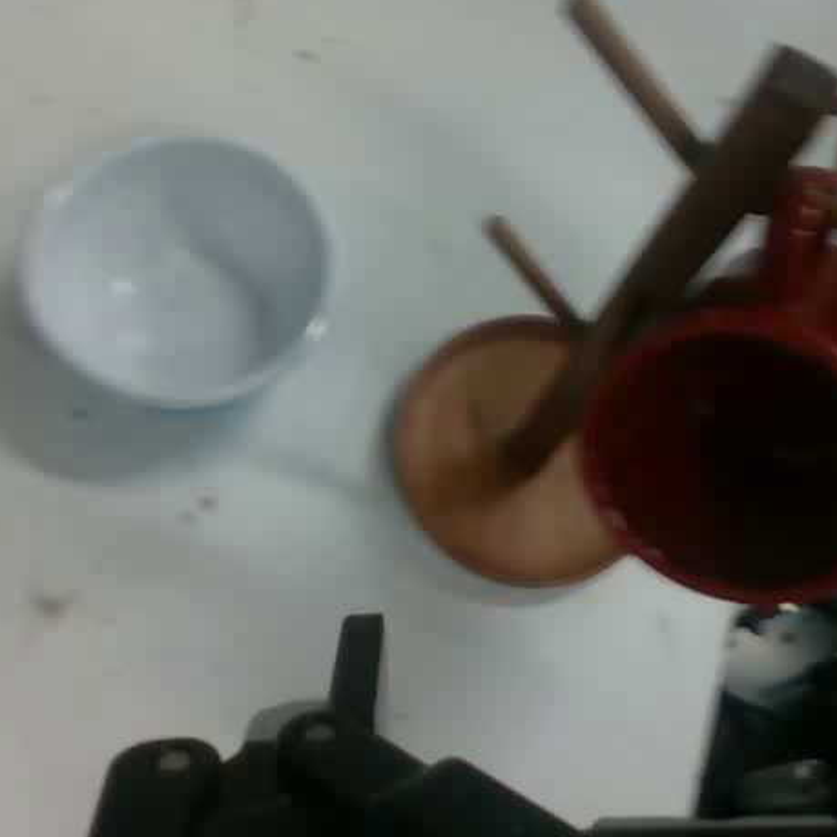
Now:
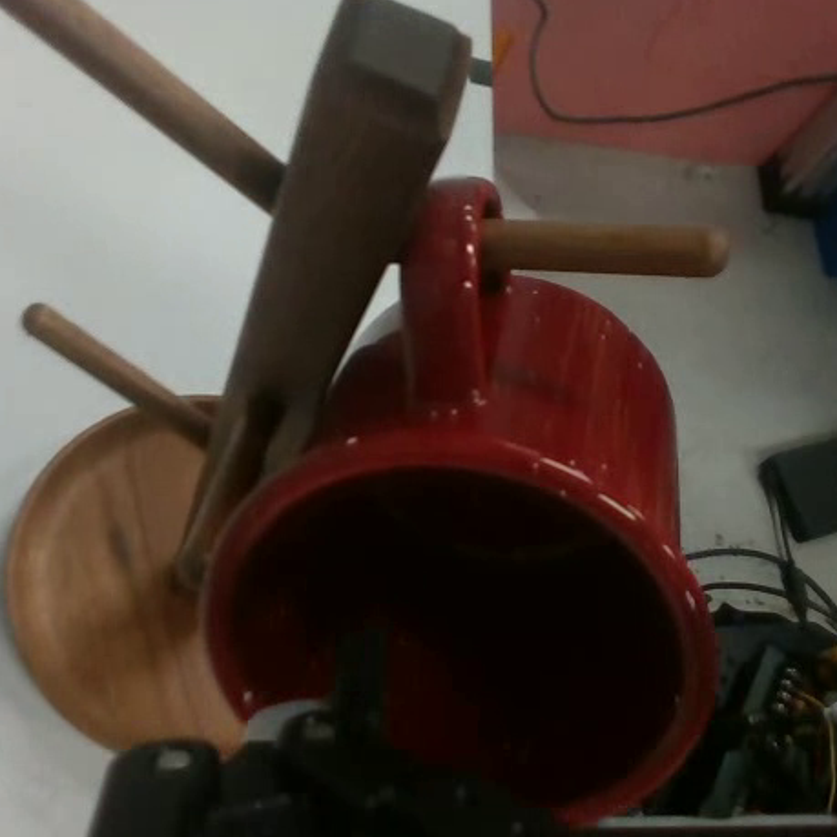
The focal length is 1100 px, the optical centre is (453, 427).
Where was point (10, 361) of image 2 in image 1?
[425, 268]
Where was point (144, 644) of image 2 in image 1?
[481, 488]
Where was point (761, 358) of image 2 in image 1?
out of view
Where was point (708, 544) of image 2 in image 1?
out of view
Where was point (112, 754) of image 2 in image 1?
[442, 558]
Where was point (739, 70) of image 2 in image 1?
out of view
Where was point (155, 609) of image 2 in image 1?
[493, 466]
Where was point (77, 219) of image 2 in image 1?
[490, 173]
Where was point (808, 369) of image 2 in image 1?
out of view
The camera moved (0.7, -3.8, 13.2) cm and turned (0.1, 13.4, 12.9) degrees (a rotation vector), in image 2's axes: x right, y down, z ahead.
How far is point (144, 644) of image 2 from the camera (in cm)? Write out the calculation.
In image 1: (481, 488)
Lens distortion: small
With the camera's turn undone = (481, 488) rotated by (-0.1, -13.4, -12.9) degrees = (236, 513)
Shift in y = 513 - 644 = -131 px
Pixels from centre = 513 - 427 = 86 px
Depth = (focal length · move down - pixels from centre · move ahead) / shift = (1100 · (-3.8) - 86 · 13.2) / (-131) = (-4180 - 1135.2) / (-131) = -5315.2 / (-131) = 40.6 cm
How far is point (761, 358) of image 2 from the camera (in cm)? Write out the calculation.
In image 1: out of view, so can't triangulate
Depth by eye ≈ 131.7 cm
